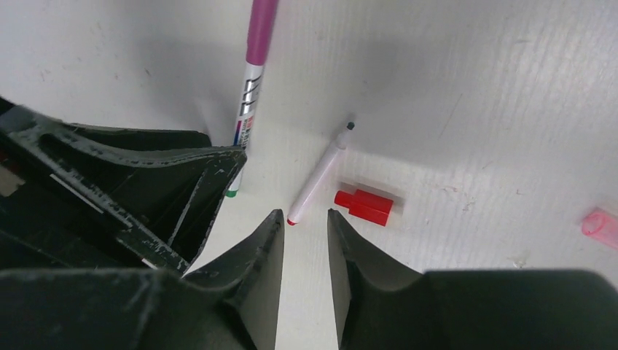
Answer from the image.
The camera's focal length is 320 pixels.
Tell me if the red cap seen at (369,207) is on the left or right side of the fingertips as seen in the image.
right
Toward which side of the photo does the magenta cap seen at (260,44) have to be moved to sit in line with the gripper?
right
Which way along the image's horizontal axis does the magenta cap seen at (260,44) need to go to meet the pale pink cap seen at (599,224)? Reply with left or right.
right
Which side of the pale pink cap seen at (599,224) is the white pen seen at (337,146) on in the image, left or right?
left
The magenta cap seen at (260,44) stays where it is. Does the pale pink cap seen at (599,224) need to move up or down in the image to get there?
up
Which is it in the photo: is the white pen seen at (337,146) up or down from the red cap seen at (369,207)?
up
Would moving the gripper ahead by 0.05 meters leave its fingertips short of the red cap seen at (369,207)? Answer yes or no.
No.
